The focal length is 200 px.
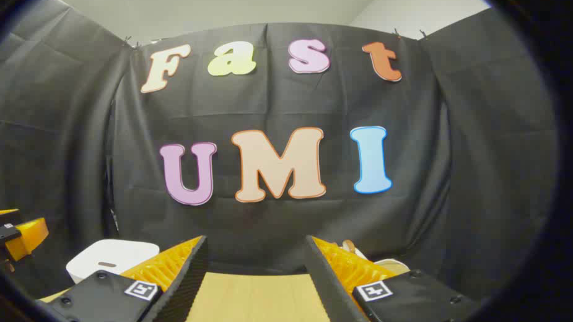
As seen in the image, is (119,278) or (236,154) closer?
(119,278)

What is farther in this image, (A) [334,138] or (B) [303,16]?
(B) [303,16]

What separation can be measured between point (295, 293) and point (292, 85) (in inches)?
36.90

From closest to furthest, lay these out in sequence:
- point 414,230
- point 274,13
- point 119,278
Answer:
point 119,278
point 414,230
point 274,13

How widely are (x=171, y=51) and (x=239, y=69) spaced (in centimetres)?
48.0

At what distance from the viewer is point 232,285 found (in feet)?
1.884

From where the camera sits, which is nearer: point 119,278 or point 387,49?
point 119,278

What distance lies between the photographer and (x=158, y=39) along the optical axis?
2.955 ft

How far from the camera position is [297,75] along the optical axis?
83.0 cm

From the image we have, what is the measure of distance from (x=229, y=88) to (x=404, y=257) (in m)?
1.248

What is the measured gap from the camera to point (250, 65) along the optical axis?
0.827 meters

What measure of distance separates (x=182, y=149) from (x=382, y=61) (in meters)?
1.109

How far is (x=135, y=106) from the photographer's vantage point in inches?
31.47

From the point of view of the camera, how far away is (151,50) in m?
0.831

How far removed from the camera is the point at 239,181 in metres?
0.802

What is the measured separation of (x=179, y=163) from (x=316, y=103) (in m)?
0.683

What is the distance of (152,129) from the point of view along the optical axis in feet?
2.665

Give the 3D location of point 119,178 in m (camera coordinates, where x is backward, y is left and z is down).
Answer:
(-0.728, 0.817, 0.100)

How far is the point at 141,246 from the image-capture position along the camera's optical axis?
0.470 m

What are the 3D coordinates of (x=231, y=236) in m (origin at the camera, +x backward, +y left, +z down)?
(-0.794, 0.234, 0.380)

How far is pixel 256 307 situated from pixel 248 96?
0.915m

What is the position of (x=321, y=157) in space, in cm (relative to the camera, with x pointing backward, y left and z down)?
(-81.3, -14.4, -1.6)

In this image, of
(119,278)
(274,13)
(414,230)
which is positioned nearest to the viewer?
(119,278)
